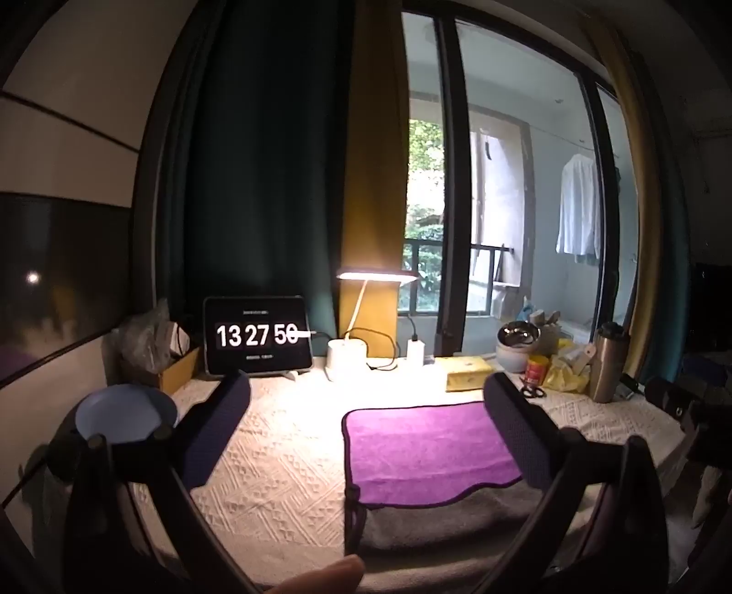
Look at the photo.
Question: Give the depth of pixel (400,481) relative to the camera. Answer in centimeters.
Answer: Around 30.7cm

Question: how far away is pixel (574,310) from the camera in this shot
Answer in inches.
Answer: Around 82.4in

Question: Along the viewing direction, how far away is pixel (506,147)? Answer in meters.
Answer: Around 2.211m

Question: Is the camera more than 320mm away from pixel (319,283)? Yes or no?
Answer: Yes

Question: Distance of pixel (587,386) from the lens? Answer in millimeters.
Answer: Around 468mm

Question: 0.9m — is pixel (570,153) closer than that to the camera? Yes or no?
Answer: No

